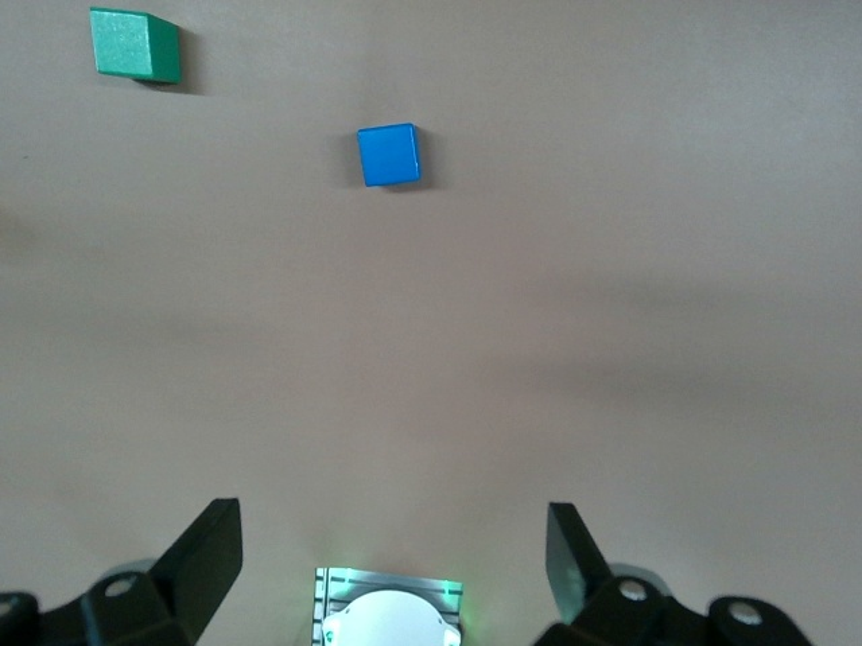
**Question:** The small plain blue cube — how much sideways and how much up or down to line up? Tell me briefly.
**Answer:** About 1.1 inches left and 7.1 inches up.

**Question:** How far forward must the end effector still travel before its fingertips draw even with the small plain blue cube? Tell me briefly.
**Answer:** Approx. 12.6 inches.

